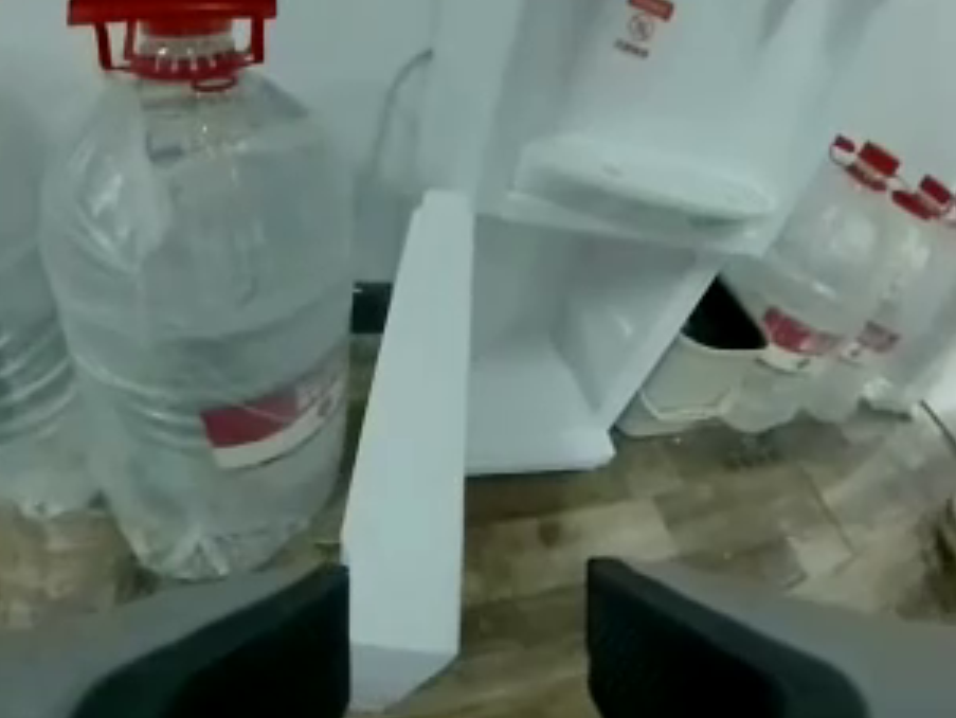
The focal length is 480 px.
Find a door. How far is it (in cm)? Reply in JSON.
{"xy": [411, 452], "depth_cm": 15.8}
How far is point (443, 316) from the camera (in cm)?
20.8
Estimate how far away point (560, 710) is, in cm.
43.7
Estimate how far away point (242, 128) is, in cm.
26.2
